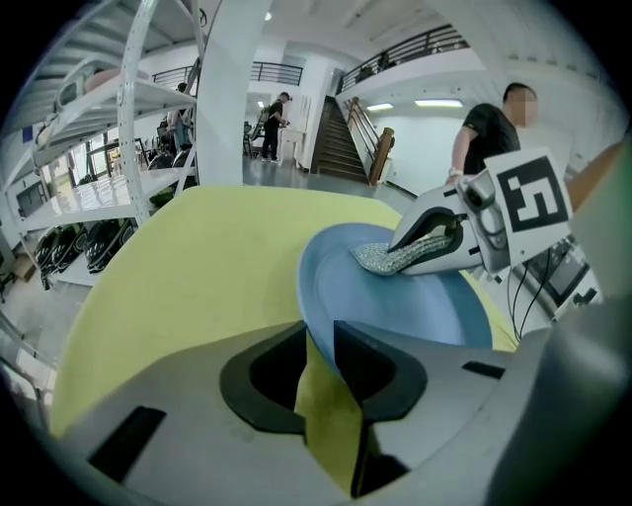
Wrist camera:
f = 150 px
What's the camera depth reading for the point at 410,197?
=> About 324 cm
Going by depth from the camera, is the point at 359,134 the nearer one relative to the point at 209,303?
=> No
What's the length of the vector from the point at 209,303 to the point at 296,135?
=> About 326 cm
I need to know: is the point at 206,243 nearer the camera than the point at 288,181 is?
=> Yes
